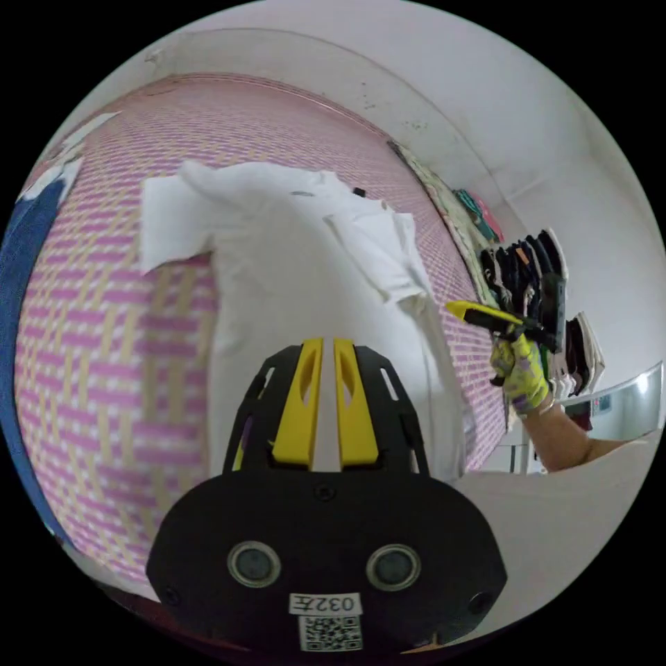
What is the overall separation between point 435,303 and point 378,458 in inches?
19.47

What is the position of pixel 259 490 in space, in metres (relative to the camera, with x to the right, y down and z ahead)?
(-0.022, 0.043, 0.044)

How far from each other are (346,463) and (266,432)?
0.032m

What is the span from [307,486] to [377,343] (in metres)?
0.277

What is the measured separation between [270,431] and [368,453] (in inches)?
1.44

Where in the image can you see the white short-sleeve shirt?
(291, 277)

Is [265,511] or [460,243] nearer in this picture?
[265,511]

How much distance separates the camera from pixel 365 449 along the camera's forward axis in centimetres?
6.4

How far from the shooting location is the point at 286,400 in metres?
0.080

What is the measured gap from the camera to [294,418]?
73 mm

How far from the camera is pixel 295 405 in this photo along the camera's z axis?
79 mm

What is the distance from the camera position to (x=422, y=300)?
0.423m

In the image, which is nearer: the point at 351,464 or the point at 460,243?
the point at 351,464

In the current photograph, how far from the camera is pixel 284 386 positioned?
0.285 feet

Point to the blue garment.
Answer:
[21,277]

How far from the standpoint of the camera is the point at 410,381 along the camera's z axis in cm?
32.8

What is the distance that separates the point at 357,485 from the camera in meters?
0.047

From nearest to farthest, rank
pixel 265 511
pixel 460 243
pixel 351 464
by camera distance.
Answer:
pixel 265 511 < pixel 351 464 < pixel 460 243

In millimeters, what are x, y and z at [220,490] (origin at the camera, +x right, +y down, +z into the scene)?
(-34, 45, 42)
